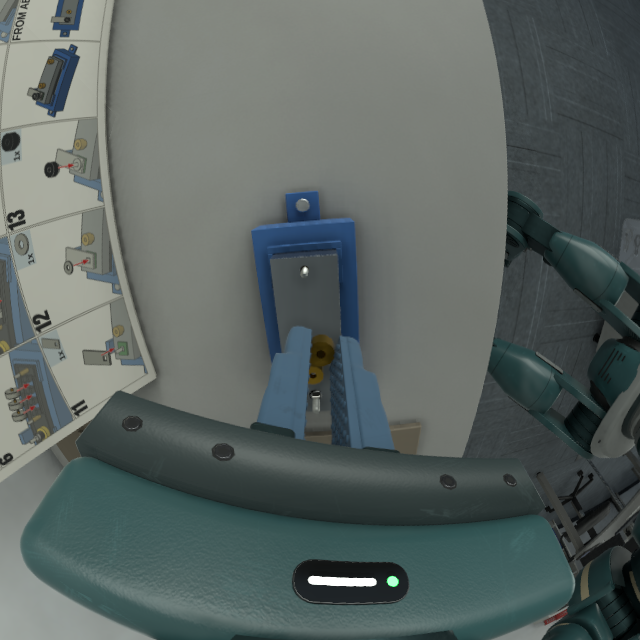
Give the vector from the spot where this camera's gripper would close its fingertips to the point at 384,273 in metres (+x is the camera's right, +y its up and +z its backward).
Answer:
(0.050, 0.051, -0.080)

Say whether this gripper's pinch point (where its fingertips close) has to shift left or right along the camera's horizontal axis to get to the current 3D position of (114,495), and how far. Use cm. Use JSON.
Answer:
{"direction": "left", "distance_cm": 3.5}

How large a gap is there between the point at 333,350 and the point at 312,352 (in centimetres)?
1.0

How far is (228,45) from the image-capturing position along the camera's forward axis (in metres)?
0.155

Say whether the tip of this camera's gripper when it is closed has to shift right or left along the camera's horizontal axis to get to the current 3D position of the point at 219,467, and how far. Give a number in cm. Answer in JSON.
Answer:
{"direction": "left", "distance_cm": 2.0}

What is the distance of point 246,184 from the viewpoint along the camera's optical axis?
0.668ft

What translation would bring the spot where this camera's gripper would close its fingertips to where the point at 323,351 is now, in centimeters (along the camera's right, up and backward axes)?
(0.1, -0.1, -0.2)

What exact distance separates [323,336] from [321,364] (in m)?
0.014

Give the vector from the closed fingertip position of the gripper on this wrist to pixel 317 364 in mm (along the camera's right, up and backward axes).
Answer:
(-2, -8, 3)

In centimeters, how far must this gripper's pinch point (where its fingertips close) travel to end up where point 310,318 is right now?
4.1

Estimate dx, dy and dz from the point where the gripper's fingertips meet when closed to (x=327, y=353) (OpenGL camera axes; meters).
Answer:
(0.003, -0.002, 0.005)

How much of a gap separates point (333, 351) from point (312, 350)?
1.0cm

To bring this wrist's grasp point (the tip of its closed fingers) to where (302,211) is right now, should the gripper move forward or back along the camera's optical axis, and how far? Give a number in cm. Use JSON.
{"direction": "forward", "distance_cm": 5.4}

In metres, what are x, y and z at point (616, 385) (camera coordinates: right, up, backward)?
(0.536, -0.118, -0.347)

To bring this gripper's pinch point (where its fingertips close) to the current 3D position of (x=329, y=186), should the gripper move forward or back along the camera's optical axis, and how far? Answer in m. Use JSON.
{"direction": "forward", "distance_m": 0.053}

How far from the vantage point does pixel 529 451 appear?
1.473 m

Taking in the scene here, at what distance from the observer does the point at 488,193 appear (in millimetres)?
203

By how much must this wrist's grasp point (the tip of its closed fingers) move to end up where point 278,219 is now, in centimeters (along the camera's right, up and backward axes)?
(-3.1, 8.9, -6.3)

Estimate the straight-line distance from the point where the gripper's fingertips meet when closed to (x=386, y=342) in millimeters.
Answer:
119

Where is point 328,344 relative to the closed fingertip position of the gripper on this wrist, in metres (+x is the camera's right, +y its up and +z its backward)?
(0.004, 0.003, 0.007)
